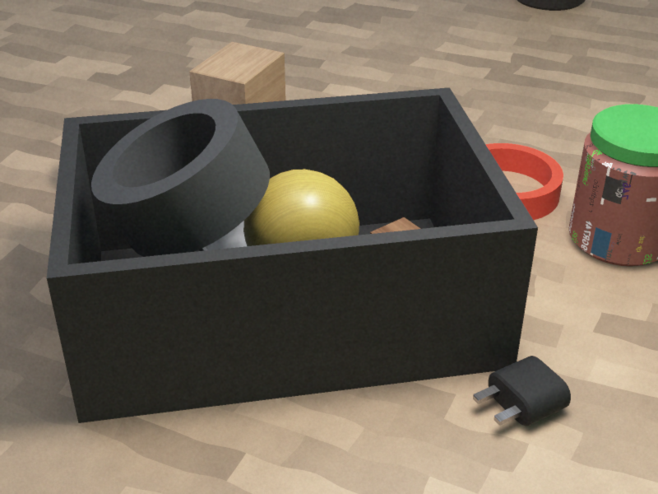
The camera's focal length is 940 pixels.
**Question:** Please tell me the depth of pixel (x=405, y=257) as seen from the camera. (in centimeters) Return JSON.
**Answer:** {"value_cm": 58.2}

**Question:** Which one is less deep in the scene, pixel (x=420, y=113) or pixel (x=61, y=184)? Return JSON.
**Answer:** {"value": "pixel (x=61, y=184)"}

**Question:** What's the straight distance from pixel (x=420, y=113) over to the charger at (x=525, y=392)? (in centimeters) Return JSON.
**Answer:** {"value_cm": 24.9}

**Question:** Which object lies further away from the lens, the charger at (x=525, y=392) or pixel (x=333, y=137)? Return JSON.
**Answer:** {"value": "pixel (x=333, y=137)"}

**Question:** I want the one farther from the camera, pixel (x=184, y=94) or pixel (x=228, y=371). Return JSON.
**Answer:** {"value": "pixel (x=184, y=94)"}

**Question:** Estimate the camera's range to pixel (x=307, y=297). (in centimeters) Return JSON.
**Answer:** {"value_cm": 58.7}

